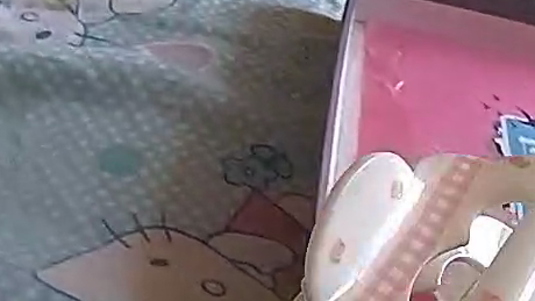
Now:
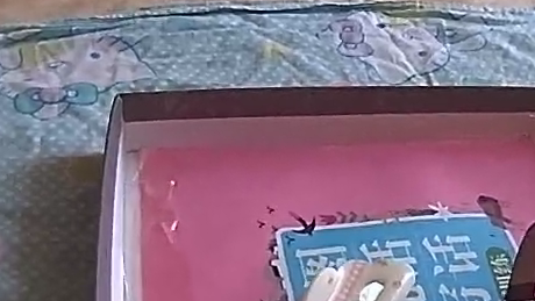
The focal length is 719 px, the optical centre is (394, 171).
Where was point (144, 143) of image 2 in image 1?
[374, 15]
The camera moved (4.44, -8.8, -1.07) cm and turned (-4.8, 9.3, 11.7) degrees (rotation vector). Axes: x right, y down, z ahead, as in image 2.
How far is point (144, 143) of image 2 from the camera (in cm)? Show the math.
Match in image 1: (374, 15)
Lens distortion: too large to triangulate
Estimated depth ~ 36.6 cm
